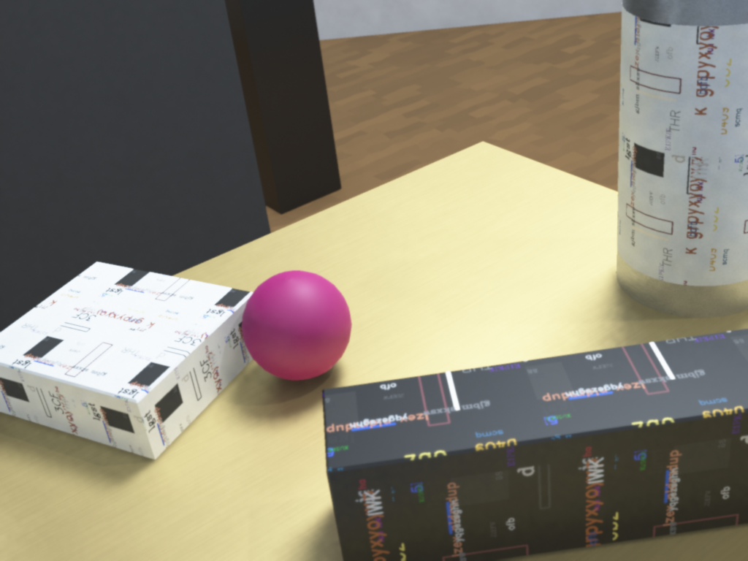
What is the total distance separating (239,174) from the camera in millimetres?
840

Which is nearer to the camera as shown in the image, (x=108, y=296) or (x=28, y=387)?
(x=28, y=387)

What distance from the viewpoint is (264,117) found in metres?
1.866

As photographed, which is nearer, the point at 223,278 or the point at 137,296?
the point at 137,296

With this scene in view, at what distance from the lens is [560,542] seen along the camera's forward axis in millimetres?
278

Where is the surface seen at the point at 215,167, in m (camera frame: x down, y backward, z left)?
(-0.100, -0.822, 0.140)

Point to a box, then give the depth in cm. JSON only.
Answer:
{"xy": [123, 356], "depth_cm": 34.8}

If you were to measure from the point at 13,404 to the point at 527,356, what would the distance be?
0.202 m

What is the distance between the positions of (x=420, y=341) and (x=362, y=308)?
0.124 ft

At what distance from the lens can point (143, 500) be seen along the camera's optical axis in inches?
12.64

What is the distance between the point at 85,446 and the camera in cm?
35.0

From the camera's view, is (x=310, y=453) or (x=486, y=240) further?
(x=486, y=240)

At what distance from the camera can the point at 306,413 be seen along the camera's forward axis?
351 mm

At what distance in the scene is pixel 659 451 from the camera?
0.862 ft

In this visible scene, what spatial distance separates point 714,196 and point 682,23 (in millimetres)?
66

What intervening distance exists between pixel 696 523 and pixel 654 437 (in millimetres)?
39

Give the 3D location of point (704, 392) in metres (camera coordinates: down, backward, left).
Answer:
(0.032, -0.266, -0.094)

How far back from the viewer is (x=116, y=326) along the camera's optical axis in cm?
36.6
